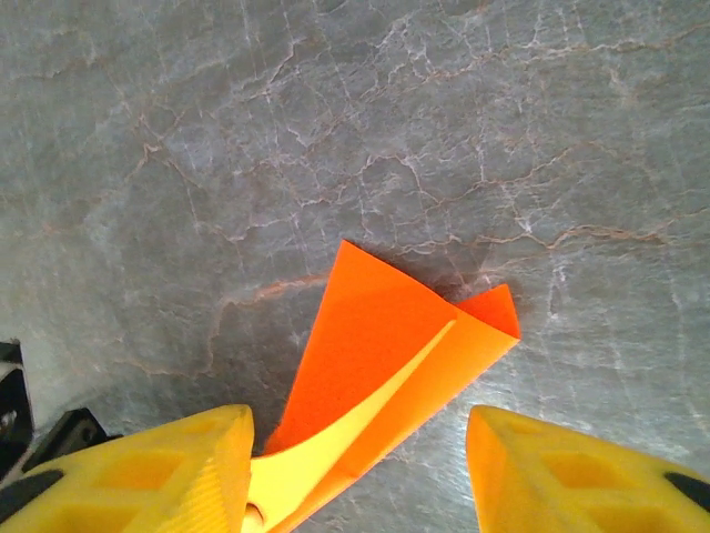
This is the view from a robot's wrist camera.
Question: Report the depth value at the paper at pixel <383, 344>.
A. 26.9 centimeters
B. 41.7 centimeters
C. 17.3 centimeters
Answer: C

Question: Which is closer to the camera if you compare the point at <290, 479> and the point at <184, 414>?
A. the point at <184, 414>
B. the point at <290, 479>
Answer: B

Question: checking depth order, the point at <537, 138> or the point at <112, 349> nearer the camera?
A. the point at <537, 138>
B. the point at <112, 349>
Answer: A

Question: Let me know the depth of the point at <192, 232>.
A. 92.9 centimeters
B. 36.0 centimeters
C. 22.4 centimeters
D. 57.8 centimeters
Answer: C

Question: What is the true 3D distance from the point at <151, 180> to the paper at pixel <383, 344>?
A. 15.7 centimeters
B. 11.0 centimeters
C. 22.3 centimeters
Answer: A

